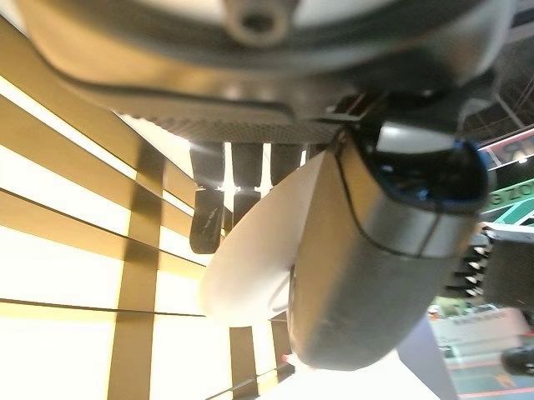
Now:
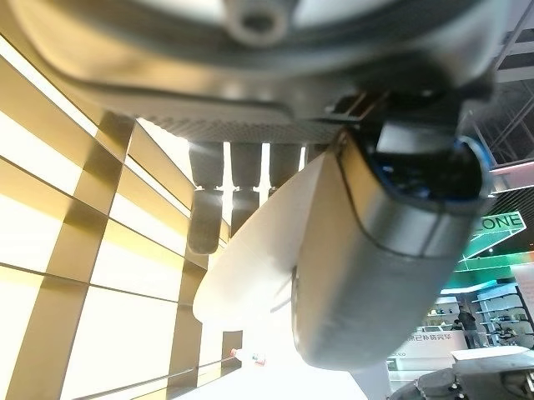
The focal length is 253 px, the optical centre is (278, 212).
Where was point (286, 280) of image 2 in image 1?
moved
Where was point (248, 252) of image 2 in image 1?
moved
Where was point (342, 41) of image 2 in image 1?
on the gripper
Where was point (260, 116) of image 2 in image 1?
on the gripper
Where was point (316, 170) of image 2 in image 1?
on the gripper
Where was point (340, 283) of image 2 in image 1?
on the gripper
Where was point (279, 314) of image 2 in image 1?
hidden
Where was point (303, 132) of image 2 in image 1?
on the gripper
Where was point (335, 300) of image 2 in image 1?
on the gripper
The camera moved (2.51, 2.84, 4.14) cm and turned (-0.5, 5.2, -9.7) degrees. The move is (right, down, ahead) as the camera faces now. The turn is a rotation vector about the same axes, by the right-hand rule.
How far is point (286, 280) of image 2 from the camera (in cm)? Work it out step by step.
Match in image 1: it moved, so can't triangulate
Depth ≈ 8.6 cm
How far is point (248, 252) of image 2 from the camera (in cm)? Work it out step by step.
Match in image 1: it moved, so can't triangulate
Depth ≈ 8.6 cm
